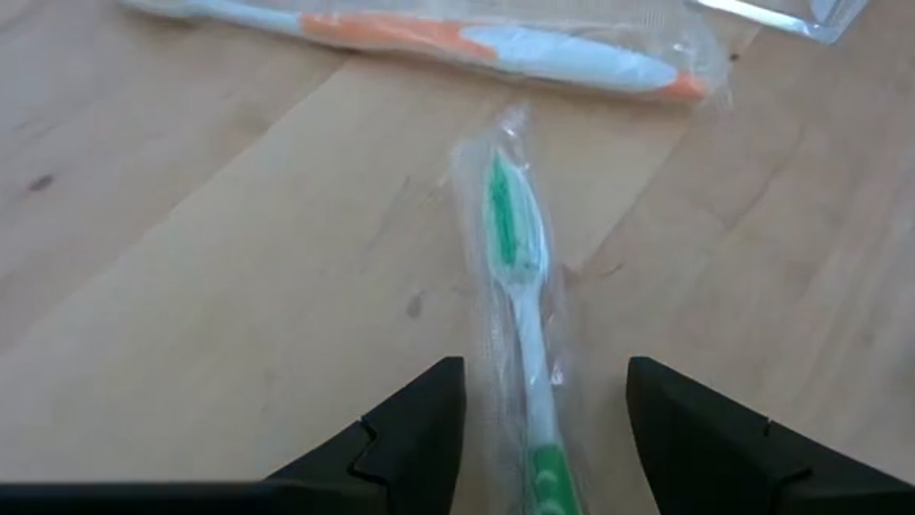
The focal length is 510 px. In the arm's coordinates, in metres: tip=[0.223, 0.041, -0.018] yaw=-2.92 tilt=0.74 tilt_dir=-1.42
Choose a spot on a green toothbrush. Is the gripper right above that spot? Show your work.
Green toothbrush: pixel (516, 258)
Spot straight below the gripper: (543, 373)
Offset right in the image ≈ -0.006 m
Offset up in the image ≈ 0.023 m
Image right, in the arm's axes = (cos(yaw), sin(yaw)) = (cos(-2.92), sin(-2.92)) = (-0.976, -0.220)
Image up, in the arm's axes = (-sin(yaw), cos(yaw)) = (0.220, -0.976)
Move = offset right × image right + offset up × image up = -0.006 × (-0.976, -0.220) + 0.023 × (0.220, -0.976) = (0.011, -0.021) m
Target = tip + move = (0.223, 0.041) + (0.011, -0.021) = (0.234, 0.020) m
Length of the move = √(0.011² + (-0.021)²) = 0.024 m
Lined up (within 0.02 m)? 0.024 ≥ 0.02, so no
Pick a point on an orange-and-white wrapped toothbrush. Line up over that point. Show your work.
Orange-and-white wrapped toothbrush: pixel (493, 46)
Spot straight below the gripper: (543, 373)
Offset right in the image ≈ -0.011 m
Offset up in the image ≈ 0.081 m
Image right, in the arm's axes = (cos(yaw), sin(yaw)) = (cos(-2.92), sin(-2.92)) = (-0.976, -0.220)
Image up, in the arm's axes = (-sin(yaw), cos(yaw)) = (0.220, -0.976)
Move = offset right × image right + offset up × image up = -0.011 × (-0.976, -0.220) + 0.081 × (0.220, -0.976) = (0.029, -0.077) m
Target = tip + move = (0.223, 0.041) + (0.029, -0.077) = (0.252, -0.036) m
Length of the move = √(0.029² + (-0.077)²) = 0.082 m
Lined up to begin with (within 0.02 m)? 0.082 ≥ 0.02, so no
